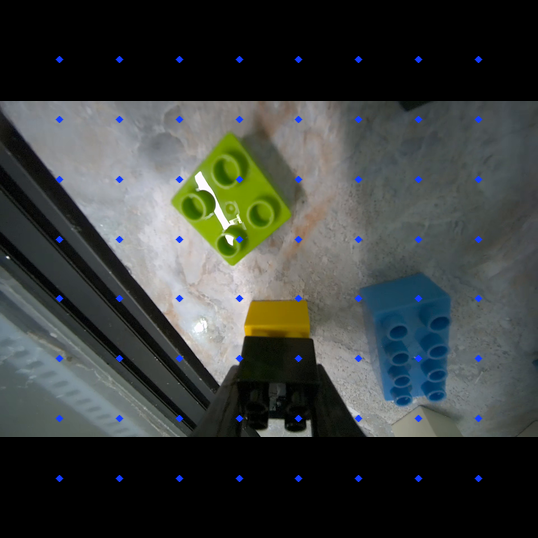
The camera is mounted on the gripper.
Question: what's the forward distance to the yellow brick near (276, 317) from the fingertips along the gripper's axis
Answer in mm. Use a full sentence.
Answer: Measured along the approach axis, the fingertips are short of the yellow brick near (276, 317) by 11 millimetres.

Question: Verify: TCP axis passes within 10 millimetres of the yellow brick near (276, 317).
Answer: No

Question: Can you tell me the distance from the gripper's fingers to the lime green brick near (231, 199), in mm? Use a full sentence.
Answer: The separation between the fingertips and the lime green brick near (231, 199) measures 80 millimetres.

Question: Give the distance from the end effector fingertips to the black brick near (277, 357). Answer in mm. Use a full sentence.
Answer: The black brick near (277, 357) sits 23 millimetres from the gripper's fingertips.

